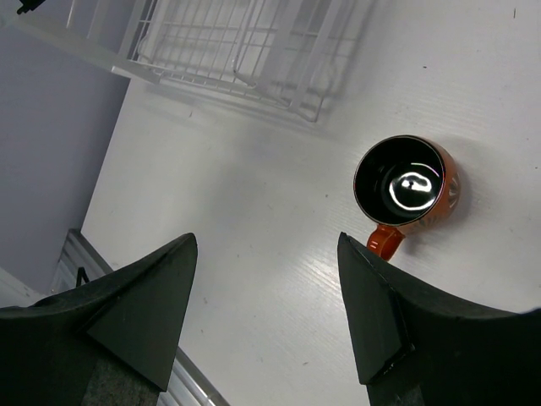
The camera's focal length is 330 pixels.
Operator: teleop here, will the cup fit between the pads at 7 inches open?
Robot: Yes.
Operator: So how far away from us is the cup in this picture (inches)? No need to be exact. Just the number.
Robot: 11
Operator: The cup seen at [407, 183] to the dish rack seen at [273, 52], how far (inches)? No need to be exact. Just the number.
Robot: 10
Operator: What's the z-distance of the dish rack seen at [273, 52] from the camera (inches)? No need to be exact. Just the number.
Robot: 17
